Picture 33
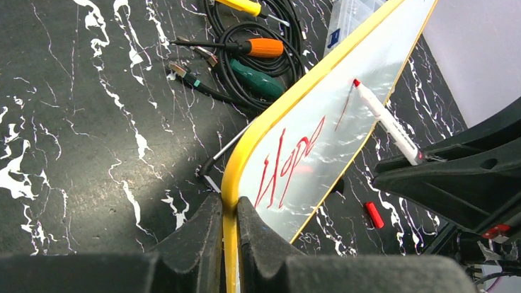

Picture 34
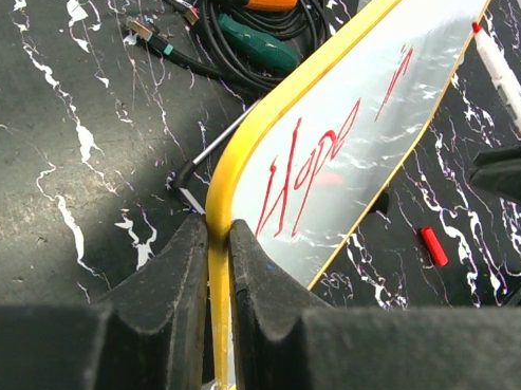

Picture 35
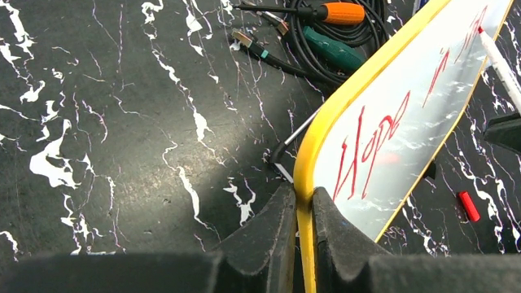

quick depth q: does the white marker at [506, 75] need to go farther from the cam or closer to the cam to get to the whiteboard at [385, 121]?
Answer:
Closer
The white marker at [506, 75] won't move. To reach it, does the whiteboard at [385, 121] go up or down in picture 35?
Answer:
Up
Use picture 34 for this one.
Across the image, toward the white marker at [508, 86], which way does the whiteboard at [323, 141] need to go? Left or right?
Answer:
Right
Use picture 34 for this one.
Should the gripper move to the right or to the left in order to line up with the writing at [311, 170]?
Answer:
Right
